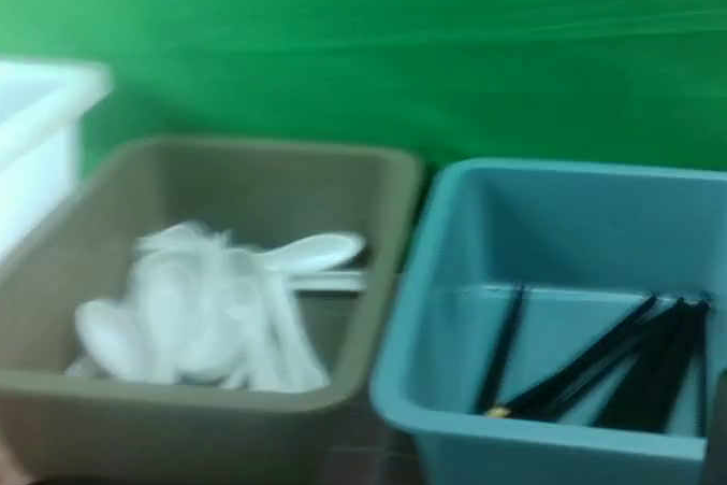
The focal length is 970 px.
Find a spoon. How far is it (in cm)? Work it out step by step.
Position in the image: (107, 329)
Opposite edges: (87, 353), (139, 331)
Size in pixels = √((139 - 87)² + (353 - 331)²) = 56 px
Physical size ≈ 3.3 cm
Distance = focal length × physical size / size in pixels = 970 × 3.3 / 56 = 57.2 cm
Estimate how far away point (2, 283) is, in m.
0.55
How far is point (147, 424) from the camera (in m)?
0.48
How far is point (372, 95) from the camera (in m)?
0.69
